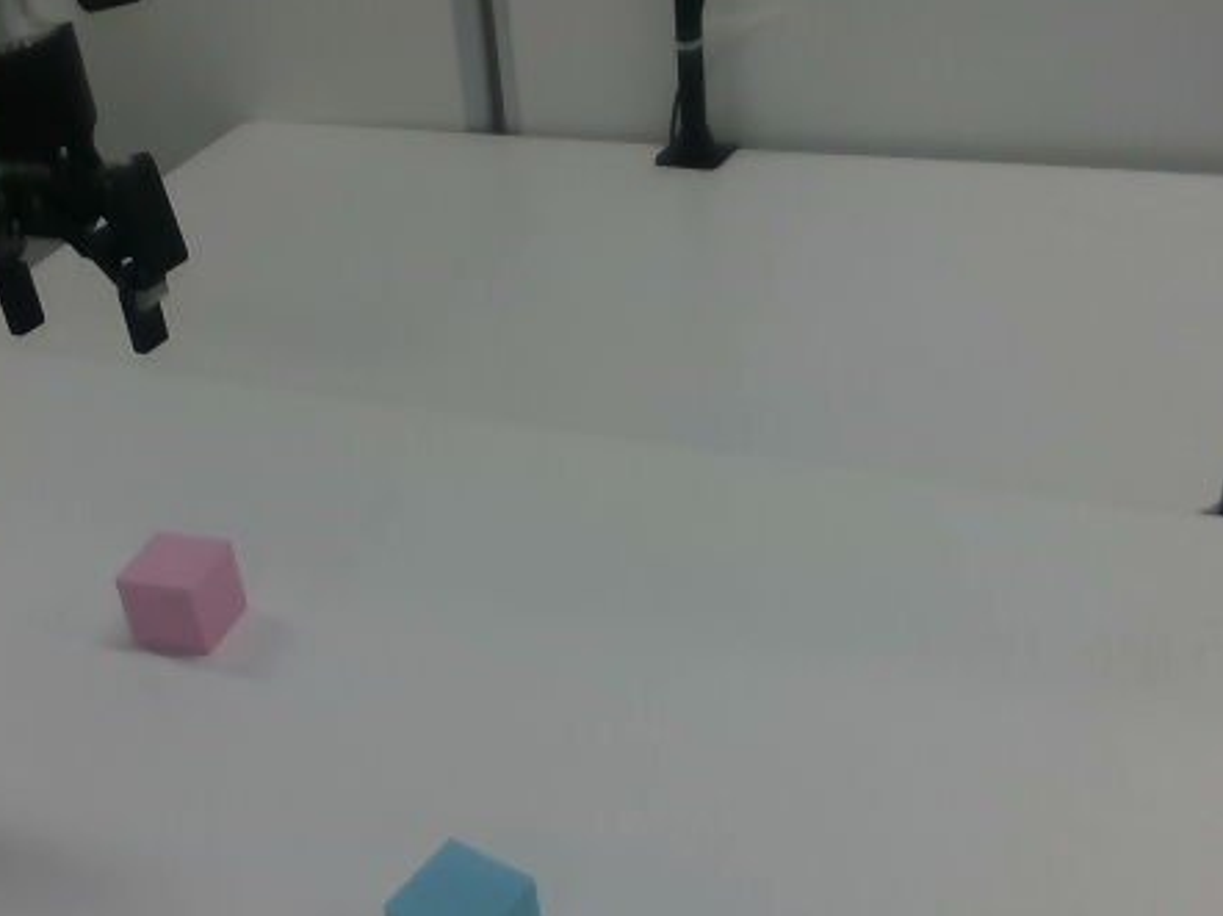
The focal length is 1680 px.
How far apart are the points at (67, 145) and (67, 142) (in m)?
0.001
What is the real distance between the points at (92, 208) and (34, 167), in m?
0.035
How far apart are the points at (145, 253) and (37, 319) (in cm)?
12.9
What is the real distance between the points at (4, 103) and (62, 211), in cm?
6.2
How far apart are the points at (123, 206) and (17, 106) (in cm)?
6.8
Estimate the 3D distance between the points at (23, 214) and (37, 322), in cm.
8.3
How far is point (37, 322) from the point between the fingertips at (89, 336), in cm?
4.4
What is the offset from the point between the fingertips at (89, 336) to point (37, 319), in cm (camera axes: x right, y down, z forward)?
-3.5, -1.2, 2.4
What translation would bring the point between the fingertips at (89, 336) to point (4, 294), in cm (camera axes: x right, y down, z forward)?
-4.7, -2.3, 0.2
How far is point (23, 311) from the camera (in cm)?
92.9
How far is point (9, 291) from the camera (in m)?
0.918
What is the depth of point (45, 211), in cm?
85.0
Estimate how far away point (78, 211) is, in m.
0.851
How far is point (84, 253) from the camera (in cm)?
85.5
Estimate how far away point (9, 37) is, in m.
0.792
